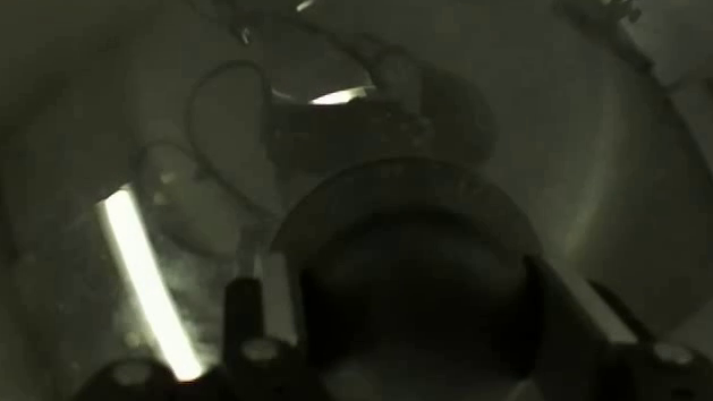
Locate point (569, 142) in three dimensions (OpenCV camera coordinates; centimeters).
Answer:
(5.1, -1.4, 21.0)

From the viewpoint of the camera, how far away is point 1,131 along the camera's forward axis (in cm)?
20.0

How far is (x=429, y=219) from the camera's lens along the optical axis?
0.161 m

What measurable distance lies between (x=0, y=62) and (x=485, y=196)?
12.0 cm

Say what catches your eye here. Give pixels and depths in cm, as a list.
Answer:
- lid (73,147): 20.2 cm

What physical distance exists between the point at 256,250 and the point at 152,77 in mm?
50

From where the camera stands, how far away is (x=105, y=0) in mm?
196

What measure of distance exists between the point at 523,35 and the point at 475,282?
0.245 feet

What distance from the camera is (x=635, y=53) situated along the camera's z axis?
206 mm

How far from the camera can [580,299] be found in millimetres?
152

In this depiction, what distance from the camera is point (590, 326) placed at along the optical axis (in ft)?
0.469

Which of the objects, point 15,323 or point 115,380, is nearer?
point 115,380

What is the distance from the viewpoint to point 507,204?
17.5cm

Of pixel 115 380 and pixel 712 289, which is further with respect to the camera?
pixel 712 289

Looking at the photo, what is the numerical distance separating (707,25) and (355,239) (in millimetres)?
104

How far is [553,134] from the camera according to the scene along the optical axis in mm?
209

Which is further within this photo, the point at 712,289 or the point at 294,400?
the point at 712,289

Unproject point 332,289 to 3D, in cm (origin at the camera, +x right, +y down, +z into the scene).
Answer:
(-0.5, 1.7, 15.7)
